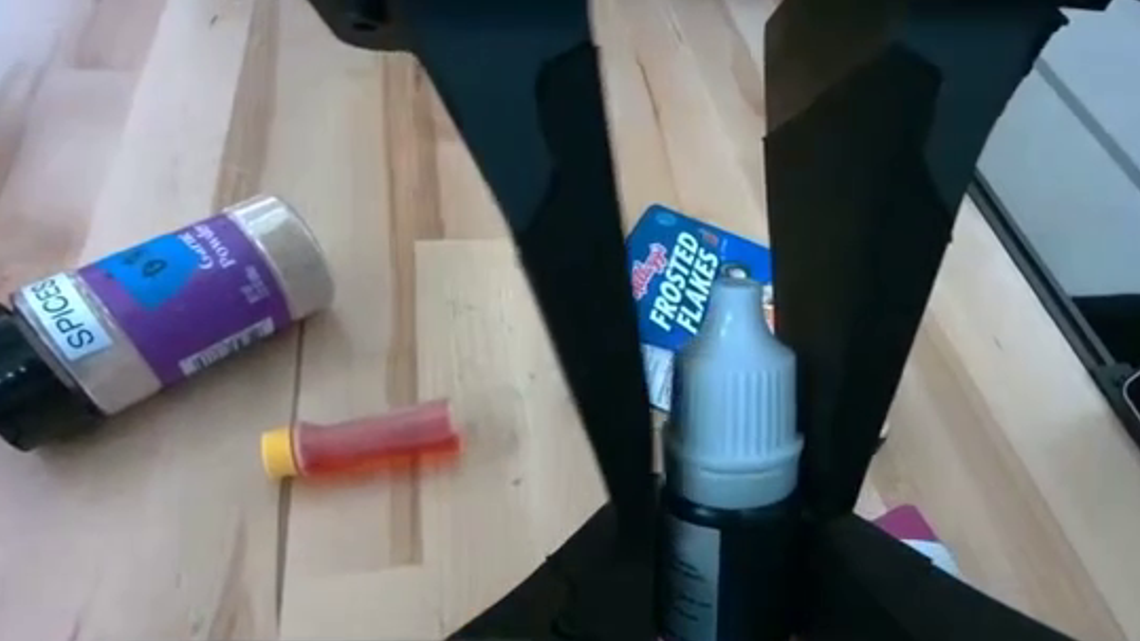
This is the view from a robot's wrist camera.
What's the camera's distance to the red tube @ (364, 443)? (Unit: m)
0.241 m
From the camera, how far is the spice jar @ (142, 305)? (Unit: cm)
22.2 cm
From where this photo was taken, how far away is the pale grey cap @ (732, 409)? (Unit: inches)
3.1 in
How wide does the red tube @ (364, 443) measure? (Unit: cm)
2.1 cm
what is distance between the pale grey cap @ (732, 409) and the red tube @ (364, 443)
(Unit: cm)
19.9 cm
